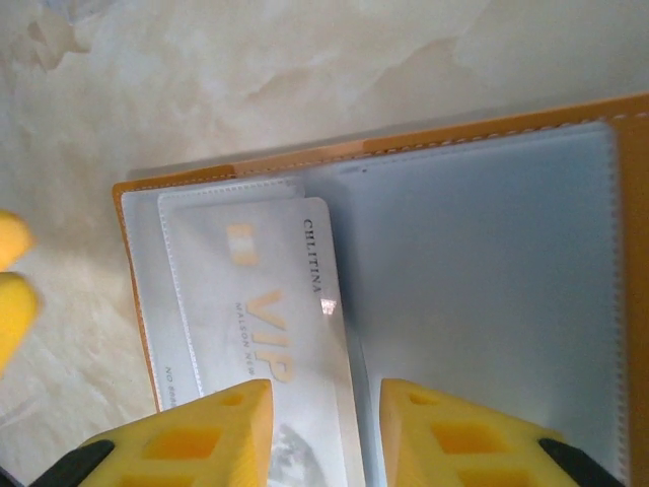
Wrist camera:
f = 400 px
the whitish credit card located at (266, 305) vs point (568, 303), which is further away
The whitish credit card located at (266, 305).
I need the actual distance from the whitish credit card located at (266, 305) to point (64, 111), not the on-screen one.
12.9 cm.
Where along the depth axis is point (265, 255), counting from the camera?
10.6 cm.
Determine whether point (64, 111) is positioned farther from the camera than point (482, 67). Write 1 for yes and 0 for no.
1
